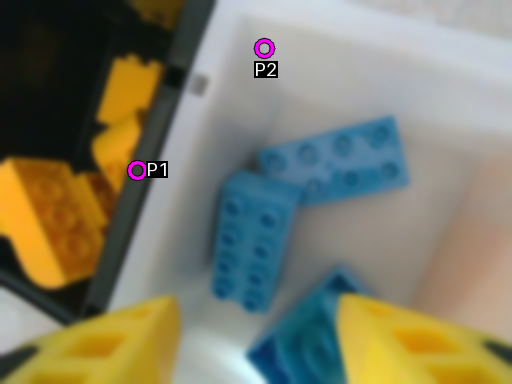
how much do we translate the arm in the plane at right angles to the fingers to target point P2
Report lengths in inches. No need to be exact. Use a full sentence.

The horizontal and vertical correction to target point P2 is 0 inches to the right and 3 inches up.

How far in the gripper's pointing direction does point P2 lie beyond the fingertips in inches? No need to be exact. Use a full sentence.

Projected onto the approach axis, the distance from the fingertips to point P2 comes to 2 inches.

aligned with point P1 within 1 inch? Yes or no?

No

